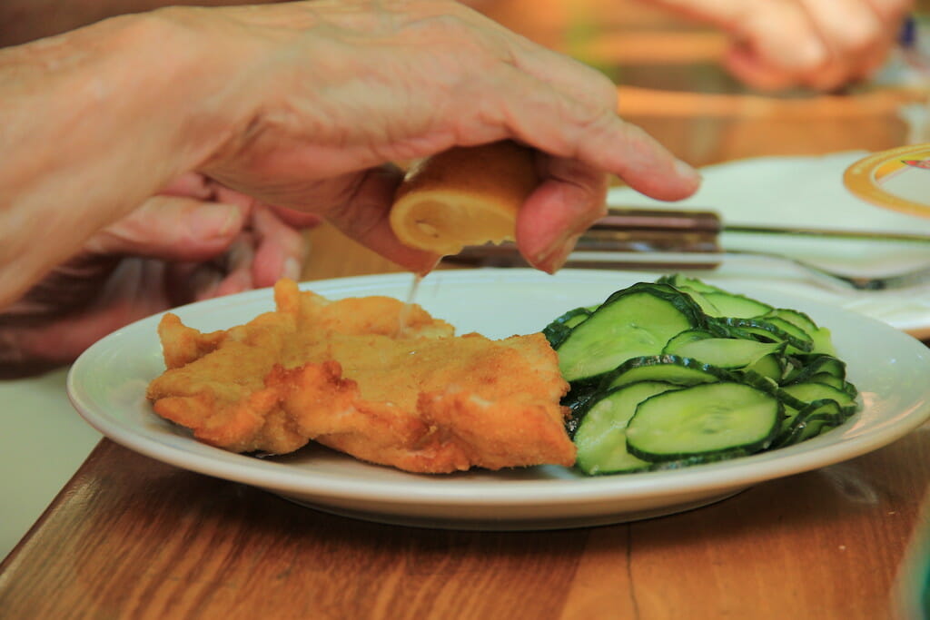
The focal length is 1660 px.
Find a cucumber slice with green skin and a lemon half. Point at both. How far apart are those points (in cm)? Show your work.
Cucumber slice with green skin: at (703, 423), depth ~ 52.7 cm
Lemon half: at (463, 196), depth ~ 57.4 cm
Offset in the image plane ~ 10.7 cm
Depth offset = 57.4 - 52.7 = 4.7 cm
Straight-line distance = sqrt(offset in the image plane**2 + depth offset**2) = sqrt(10.7**2 + 4.7**2) = 11.7 cm
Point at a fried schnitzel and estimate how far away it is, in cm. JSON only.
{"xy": [363, 388], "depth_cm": 56.3}
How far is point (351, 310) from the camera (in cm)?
63.4
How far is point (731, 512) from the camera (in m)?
0.53
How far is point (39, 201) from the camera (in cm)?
50.0
